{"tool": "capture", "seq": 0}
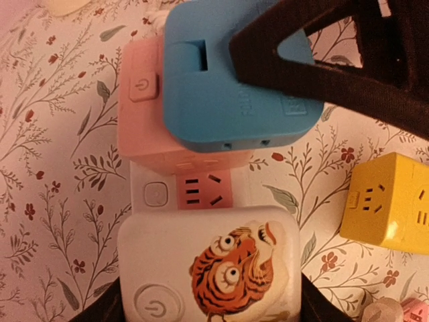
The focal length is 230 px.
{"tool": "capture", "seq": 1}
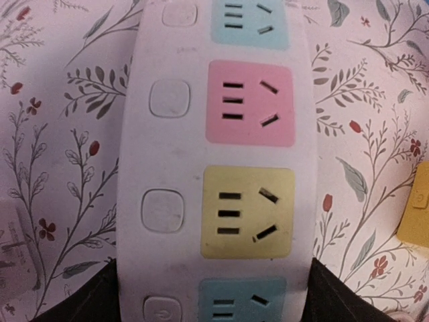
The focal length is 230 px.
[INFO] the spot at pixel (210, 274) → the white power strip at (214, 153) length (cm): 4.4
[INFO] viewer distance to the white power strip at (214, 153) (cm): 8.1
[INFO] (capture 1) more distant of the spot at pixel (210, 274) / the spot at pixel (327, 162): spot at pixel (327, 162)
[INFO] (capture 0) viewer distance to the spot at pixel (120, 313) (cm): 5.7
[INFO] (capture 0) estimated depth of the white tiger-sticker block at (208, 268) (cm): 5.8
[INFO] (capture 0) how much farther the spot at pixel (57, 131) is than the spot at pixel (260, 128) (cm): 12.1
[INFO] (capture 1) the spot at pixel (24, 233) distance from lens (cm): 10.3
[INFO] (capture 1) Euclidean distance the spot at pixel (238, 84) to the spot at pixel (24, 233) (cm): 14.7
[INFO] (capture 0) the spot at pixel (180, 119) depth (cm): 7.2
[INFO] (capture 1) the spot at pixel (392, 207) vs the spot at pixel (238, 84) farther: spot at pixel (392, 207)
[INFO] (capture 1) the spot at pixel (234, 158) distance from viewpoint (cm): 8.1
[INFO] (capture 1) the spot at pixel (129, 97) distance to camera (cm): 8.2
